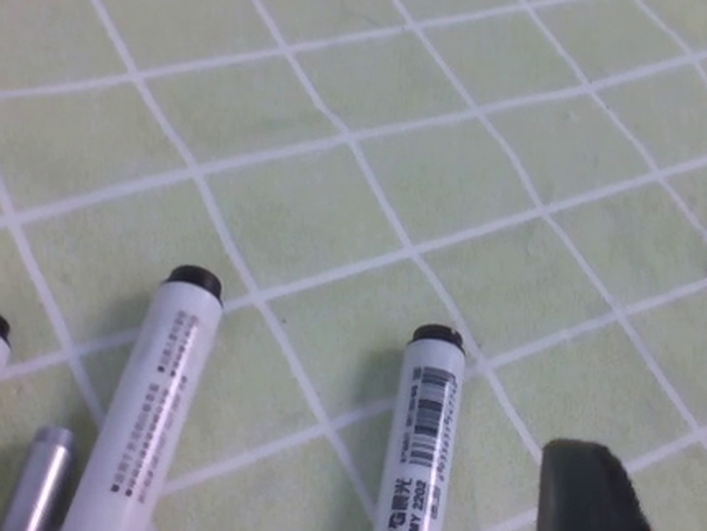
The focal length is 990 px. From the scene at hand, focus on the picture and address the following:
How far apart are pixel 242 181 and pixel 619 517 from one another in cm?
19.5

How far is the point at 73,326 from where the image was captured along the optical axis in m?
0.234

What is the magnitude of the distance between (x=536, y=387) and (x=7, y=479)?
0.130 meters

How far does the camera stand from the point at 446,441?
228 millimetres

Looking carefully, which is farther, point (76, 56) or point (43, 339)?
point (76, 56)

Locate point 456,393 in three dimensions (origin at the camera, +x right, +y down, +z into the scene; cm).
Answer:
(2.5, 3.1, 23.6)

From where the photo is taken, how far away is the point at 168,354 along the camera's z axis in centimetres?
21.9

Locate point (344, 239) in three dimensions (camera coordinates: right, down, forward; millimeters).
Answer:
(-2, -7, 270)

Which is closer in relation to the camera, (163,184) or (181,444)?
(181,444)

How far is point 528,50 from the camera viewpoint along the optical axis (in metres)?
0.335

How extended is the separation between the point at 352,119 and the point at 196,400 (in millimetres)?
105

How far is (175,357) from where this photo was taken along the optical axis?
21.9 centimetres

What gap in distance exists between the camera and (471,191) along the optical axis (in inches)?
11.48

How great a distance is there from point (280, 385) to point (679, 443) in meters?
0.107

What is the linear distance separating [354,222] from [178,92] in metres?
0.063

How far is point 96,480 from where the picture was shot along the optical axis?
0.201 meters

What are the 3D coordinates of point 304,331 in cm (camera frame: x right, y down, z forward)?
(-1.2, 1.7, 24.9)

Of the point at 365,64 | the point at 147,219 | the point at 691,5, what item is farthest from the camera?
the point at 691,5

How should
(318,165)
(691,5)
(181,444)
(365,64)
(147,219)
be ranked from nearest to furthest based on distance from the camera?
(181,444), (147,219), (318,165), (365,64), (691,5)

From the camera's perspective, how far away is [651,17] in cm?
36.3

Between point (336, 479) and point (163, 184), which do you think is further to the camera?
point (163, 184)

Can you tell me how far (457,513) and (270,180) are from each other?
10.4cm

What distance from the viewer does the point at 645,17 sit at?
0.362 metres
